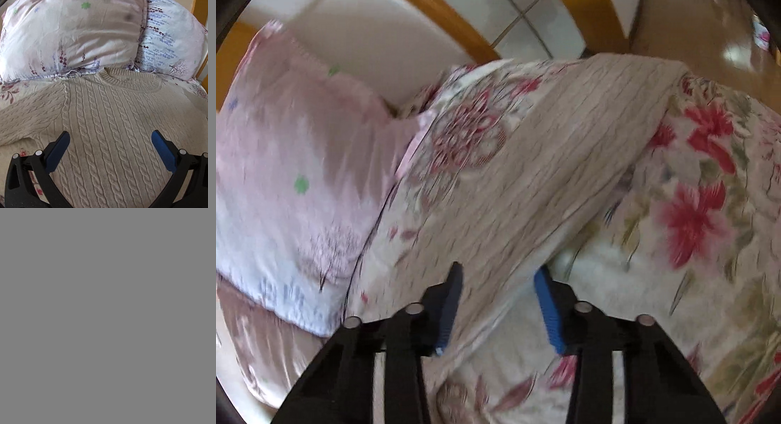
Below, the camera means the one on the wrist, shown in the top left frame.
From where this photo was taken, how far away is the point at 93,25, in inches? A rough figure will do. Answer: Close to 7 in.
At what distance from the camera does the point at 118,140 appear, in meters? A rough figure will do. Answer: Somewhere near 0.17 m.
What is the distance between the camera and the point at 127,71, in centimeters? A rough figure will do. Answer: I'd estimate 31 cm.
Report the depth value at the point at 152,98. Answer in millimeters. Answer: I'd say 253 mm.
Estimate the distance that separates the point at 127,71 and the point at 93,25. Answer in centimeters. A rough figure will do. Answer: I get 18 cm.
